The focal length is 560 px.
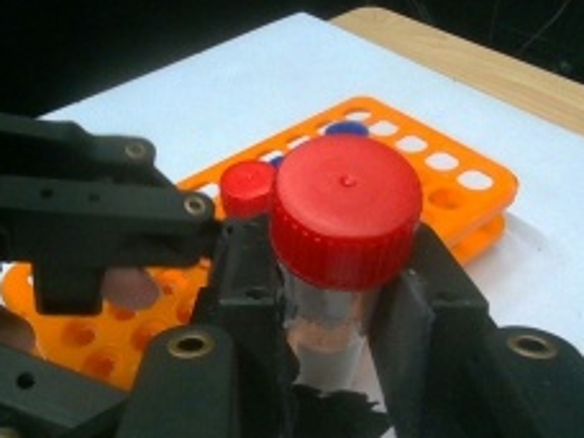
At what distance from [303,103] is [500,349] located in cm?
39.8

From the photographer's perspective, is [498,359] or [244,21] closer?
[498,359]

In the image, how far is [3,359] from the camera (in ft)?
0.313

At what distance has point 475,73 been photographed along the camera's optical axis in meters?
0.507

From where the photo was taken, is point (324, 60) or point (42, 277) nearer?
point (42, 277)

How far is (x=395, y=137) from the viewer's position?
0.325 meters

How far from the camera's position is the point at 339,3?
5.085 feet

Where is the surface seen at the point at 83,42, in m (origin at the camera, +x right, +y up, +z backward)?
(-0.375, 0.317, -0.989)

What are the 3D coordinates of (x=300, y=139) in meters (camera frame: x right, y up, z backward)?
(0.005, 0.049, -0.343)

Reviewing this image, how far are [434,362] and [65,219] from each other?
0.091 m

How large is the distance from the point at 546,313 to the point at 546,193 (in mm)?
97

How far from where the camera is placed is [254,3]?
131.9 cm

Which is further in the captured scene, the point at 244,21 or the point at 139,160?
the point at 244,21

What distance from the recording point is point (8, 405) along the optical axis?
8.9cm

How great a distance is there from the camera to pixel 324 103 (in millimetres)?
448

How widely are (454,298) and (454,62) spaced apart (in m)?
0.494

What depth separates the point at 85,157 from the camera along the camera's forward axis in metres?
0.144
